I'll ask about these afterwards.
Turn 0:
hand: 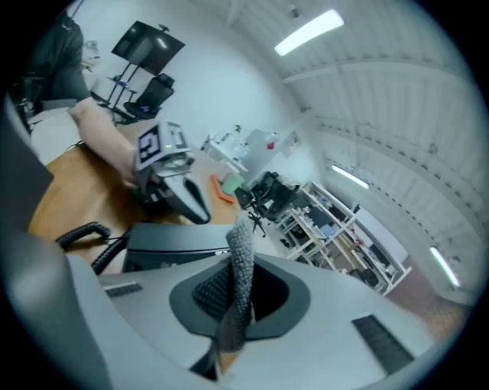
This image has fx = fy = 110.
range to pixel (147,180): 0.15 meters
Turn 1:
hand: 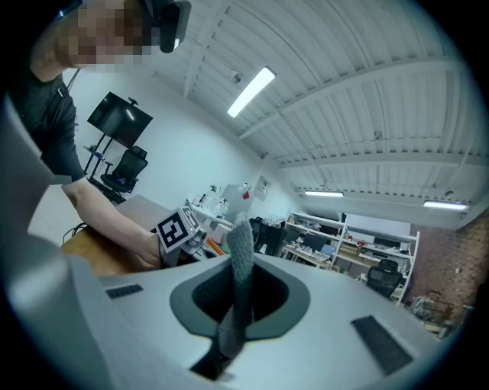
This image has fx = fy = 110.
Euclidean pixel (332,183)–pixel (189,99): 4.58 meters
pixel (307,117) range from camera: 1.77 meters
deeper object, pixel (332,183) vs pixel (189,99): Pixel (332,183)
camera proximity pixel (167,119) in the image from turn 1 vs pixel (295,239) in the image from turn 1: Pixel (167,119) in the image from turn 1
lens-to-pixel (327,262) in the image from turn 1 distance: 2.06 meters
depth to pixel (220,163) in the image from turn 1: 2.71 meters
